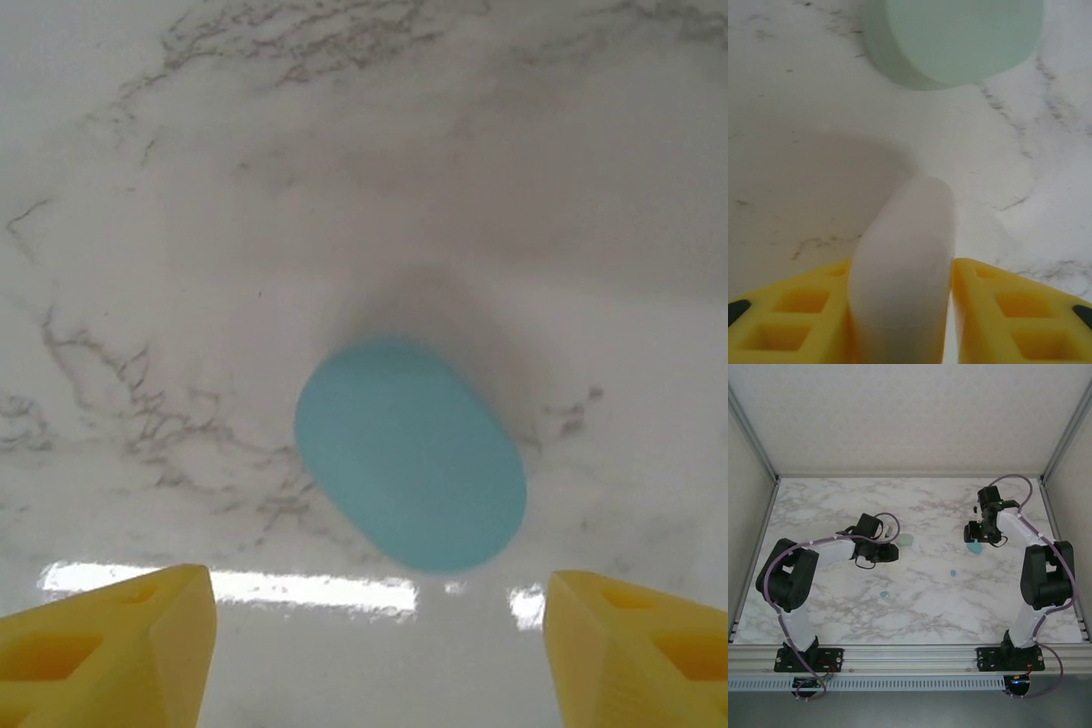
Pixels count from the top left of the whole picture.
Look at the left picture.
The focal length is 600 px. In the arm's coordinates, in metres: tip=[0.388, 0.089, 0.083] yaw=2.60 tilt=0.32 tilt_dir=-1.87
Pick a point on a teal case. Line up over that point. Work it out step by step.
Teal case: pixel (410, 455)
Going straight down, the gripper lands at: (399, 490)
Error right in the image ≈ 0.003 m
Error up in the image ≈ 0.007 m
Image right, in the arm's axes = (cos(yaw), sin(yaw)) = (cos(2.60), sin(2.60)) = (-0.857, 0.516)
Image up, in the arm's axes = (-sin(yaw), cos(yaw)) = (-0.516, -0.857)
Move = error right × image right + error up × image up = 0.003 × (-0.857, 0.516) + 0.007 × (-0.516, -0.857) = (-0.006, -0.004) m
New position = tip + move = (0.388, 0.089) + (-0.006, -0.004) = (0.382, 0.085) m
Length of the move = √((-0.006)² + (-0.004)²) = 0.007 m
Lined up before moving (within 0.02 m)? 0.007 < 0.02, so yes
